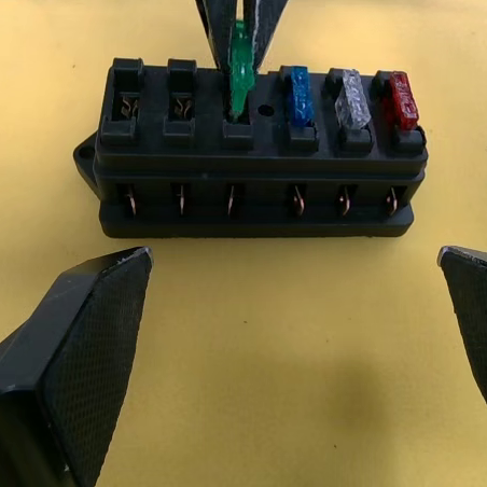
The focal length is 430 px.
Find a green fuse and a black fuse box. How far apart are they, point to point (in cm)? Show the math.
Green fuse: pixel (240, 51), depth ~ 9.8 cm
Black fuse box: pixel (176, 169), depth ~ 11.1 cm
Gap in the image plane ~ 3.1 cm
Depth gap = 11.1 - 9.8 = 1.3 cm
Straight-line distance = sqrt(gap in the image plane**2 + depth gap**2) = sqrt(3.1**2 + 1.3**2) = 3.4 cm
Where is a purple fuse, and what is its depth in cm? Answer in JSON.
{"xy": [301, 94], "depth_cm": 11.4}
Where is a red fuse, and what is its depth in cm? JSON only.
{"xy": [403, 101], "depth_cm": 11.8}
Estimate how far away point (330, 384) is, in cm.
10.8
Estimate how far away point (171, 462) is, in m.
0.096
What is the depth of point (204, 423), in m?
0.100
